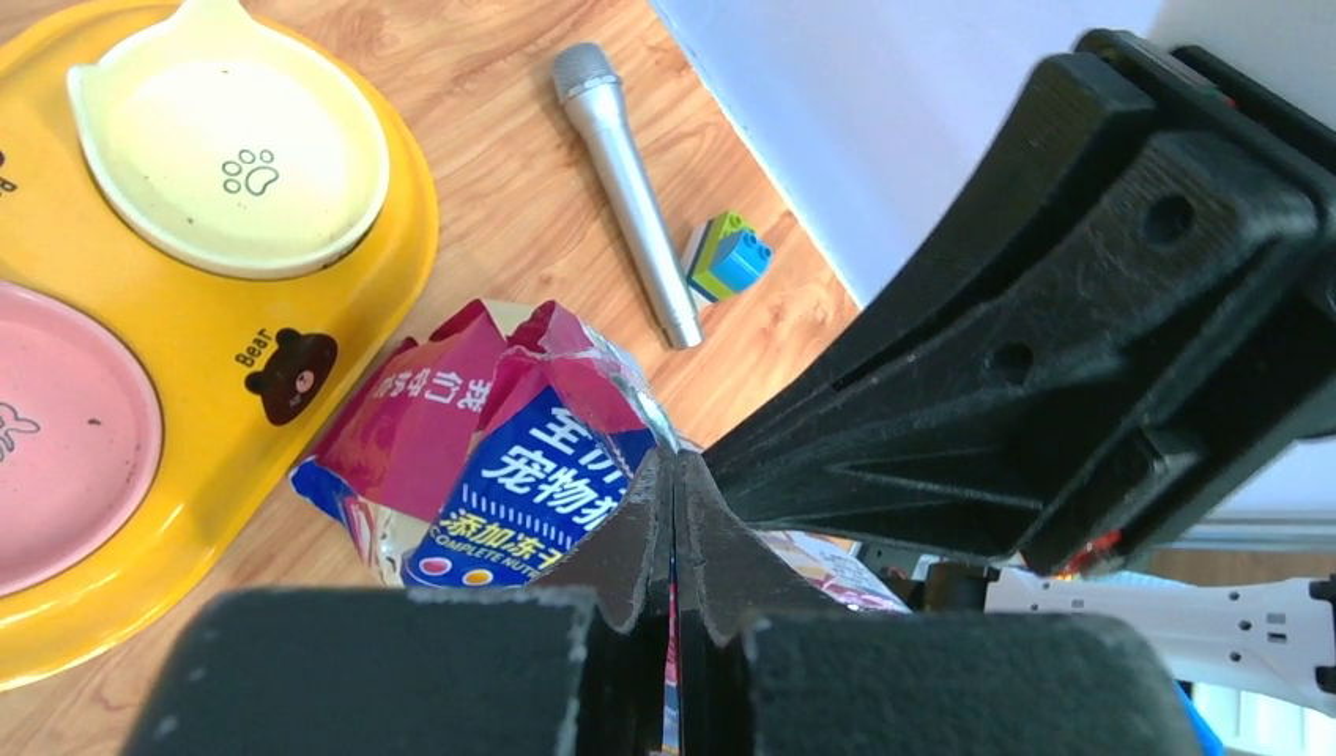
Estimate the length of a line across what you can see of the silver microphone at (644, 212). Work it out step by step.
Actual size ~ 23.1 cm
Edges: (570, 47), (701, 340)
Size in the image = sqrt((701 - 570)**2 + (340 - 47)**2) = 321 px
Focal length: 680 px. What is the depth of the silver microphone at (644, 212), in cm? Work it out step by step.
Depth = focal length * actual size / size in the image = 680 * 23.1 / 321 = 48.9 cm
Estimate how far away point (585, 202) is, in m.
0.513
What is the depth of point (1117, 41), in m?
0.120
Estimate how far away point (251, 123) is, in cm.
35.3
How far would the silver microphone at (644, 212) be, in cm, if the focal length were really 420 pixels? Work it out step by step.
Depth = focal length * actual size / size in the image = 420 * 23.1 / 321 = 30.2 cm
